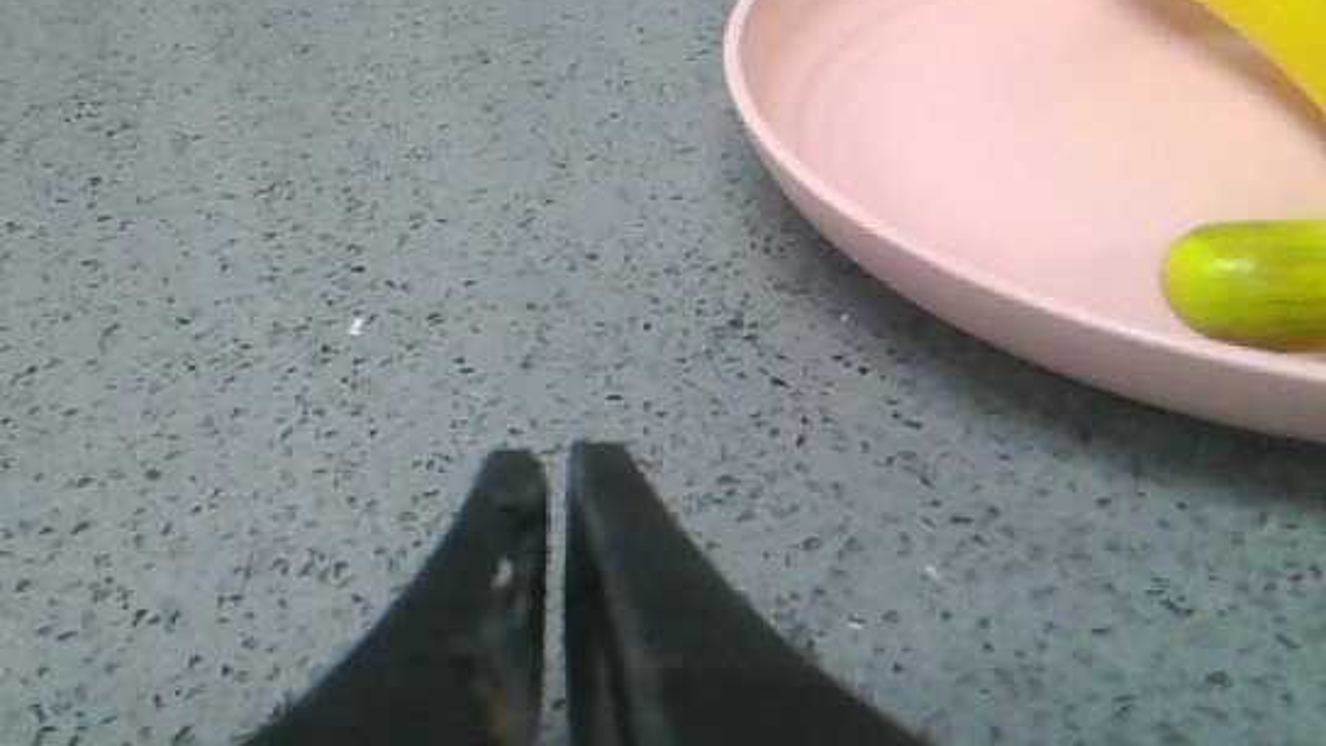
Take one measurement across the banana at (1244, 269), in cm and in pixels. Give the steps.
True size ≈ 1.6 cm
Edge pixels: (1244, 223), (1244, 342)
Size in the image = 342 − 223 = 119 px
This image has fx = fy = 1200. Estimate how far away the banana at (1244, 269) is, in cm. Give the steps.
Depth = focal length × true size ÷ size in the image = 1200 × 1.6 ÷ 119 = 16.1 cm
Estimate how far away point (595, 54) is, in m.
0.313
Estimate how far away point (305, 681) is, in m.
0.160
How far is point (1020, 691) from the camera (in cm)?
15.2
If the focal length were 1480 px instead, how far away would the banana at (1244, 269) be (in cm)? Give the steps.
Depth = focal length × true size ÷ size in the image = 1480 × 1.6 ÷ 119 = 19.9 cm
